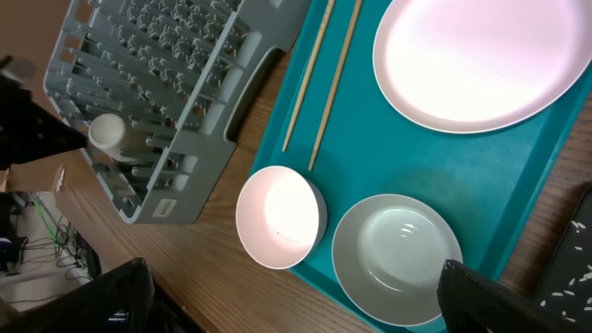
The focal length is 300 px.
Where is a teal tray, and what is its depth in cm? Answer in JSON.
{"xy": [475, 175], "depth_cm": 29.1}
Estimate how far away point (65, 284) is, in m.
2.19
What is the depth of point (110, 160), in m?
0.48
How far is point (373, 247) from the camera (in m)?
0.33
